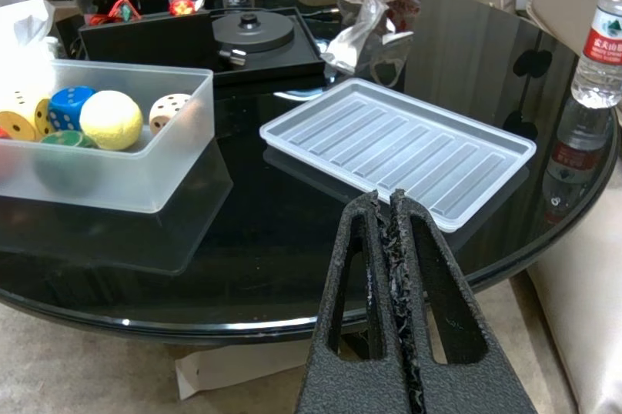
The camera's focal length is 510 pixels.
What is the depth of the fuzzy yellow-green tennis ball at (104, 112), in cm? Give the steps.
Actual size ≈ 6.4 cm
Endpoints: (89, 97), (134, 142)
Size in pixels = √((134 - 89)² + (142 - 97)²) = 64 px
Distance from the camera = focal length × actual size / size in pixels = 510 × 6.4 / 64 = 51.0 cm
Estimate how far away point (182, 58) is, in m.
0.665
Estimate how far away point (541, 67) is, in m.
0.728
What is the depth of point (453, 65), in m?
0.732
